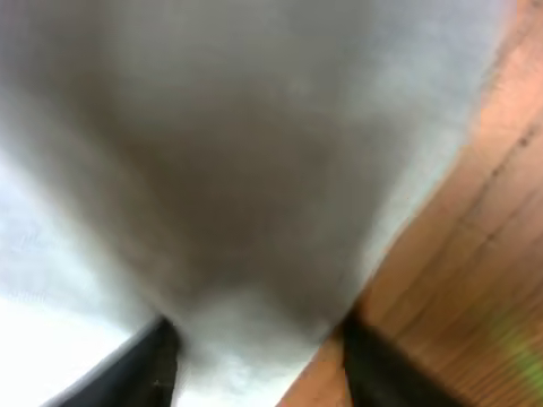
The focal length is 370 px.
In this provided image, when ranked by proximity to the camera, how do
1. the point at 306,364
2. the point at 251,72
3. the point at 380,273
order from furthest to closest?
the point at 306,364 → the point at 380,273 → the point at 251,72

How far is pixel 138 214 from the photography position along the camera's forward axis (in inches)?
2.93

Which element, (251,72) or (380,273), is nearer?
(251,72)

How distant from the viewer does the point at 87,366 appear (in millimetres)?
110

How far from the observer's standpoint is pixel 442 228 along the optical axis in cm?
7.5

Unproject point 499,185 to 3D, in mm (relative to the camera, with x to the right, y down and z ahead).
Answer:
(42, -3, 69)

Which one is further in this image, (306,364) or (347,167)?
(306,364)

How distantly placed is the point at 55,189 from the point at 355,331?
0.231 ft

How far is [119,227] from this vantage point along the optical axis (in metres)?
0.076

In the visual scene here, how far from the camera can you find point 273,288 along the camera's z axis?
8.6cm

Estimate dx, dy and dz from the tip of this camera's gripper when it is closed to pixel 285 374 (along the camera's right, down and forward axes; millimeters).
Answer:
(7, 16, 12)

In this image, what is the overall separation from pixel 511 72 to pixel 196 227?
61 millimetres

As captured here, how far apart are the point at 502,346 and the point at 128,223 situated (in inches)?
3.95

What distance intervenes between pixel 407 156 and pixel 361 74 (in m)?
0.018

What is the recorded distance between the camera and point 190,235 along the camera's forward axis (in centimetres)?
7.7

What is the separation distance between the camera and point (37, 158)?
6.7cm

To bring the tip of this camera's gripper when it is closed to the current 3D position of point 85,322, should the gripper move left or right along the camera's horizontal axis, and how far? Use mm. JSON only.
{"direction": "left", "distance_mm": 47}

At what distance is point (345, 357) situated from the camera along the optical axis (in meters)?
0.090

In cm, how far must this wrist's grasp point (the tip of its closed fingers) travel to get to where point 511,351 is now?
6.8

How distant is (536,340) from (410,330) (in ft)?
0.110

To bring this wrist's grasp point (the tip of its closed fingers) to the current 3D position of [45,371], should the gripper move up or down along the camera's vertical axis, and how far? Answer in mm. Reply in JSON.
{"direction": "down", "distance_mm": 18}

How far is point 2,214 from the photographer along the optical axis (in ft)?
0.244

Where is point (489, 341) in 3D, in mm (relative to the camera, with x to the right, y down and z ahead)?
(57, 36, 98)

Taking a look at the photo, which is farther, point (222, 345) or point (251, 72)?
point (222, 345)

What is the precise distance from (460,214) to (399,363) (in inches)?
1.22

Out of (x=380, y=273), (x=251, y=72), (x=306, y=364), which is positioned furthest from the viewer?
(x=306, y=364)

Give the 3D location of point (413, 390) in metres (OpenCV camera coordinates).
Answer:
(0.023, 0.030, 0.059)
